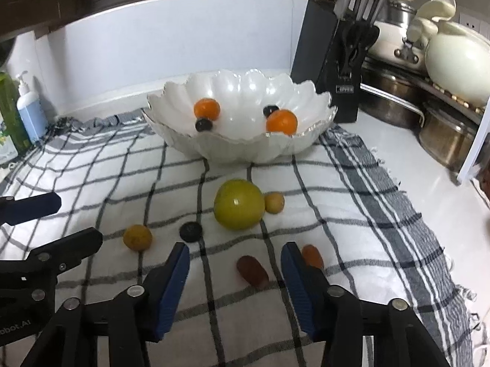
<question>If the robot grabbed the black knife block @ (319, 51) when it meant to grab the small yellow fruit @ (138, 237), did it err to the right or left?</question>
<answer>right</answer>
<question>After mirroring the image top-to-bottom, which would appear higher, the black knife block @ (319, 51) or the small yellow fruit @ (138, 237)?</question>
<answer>the small yellow fruit</answer>
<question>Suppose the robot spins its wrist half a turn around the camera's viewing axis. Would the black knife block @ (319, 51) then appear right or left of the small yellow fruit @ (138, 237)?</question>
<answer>left</answer>
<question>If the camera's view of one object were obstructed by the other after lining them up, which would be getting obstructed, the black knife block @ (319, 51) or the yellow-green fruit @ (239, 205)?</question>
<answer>the black knife block</answer>
